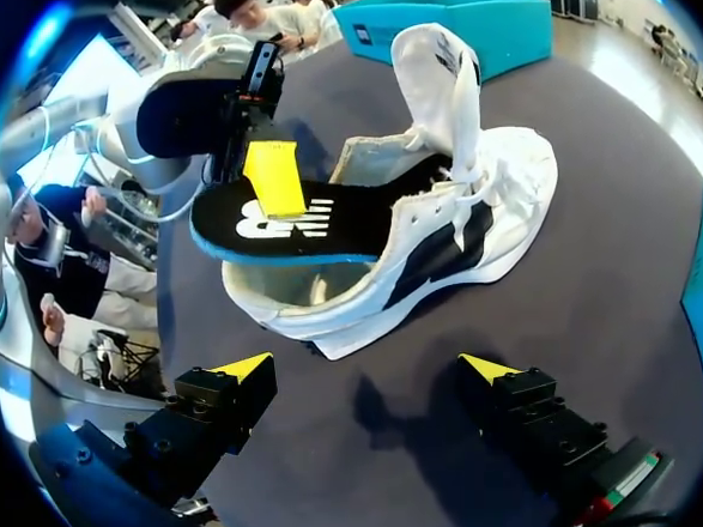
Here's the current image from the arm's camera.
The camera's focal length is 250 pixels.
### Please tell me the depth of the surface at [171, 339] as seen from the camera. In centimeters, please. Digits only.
32.4

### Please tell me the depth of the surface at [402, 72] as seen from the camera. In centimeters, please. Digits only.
10.8

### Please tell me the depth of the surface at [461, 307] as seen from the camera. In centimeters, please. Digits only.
19.1

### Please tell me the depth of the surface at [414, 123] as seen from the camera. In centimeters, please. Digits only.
13.7

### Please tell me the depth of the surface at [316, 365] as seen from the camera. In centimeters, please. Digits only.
22.0

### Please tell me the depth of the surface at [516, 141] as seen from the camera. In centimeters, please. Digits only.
15.5

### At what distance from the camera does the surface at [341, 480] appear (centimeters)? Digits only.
16.6

